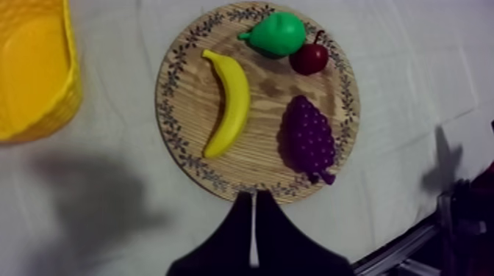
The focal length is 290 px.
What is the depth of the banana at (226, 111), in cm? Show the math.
Real size ≈ 13.4 cm
Edge pixels: (226, 55), (227, 149)
Size in pixels = √((227 - 226)² + (149 - 55)²) = 94 px
Depth = focal length × real size / size in pixels = 290 × 13.4 / 94 = 41.3 cm
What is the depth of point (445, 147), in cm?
52.3
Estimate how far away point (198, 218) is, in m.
0.395
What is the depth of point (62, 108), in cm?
28.4
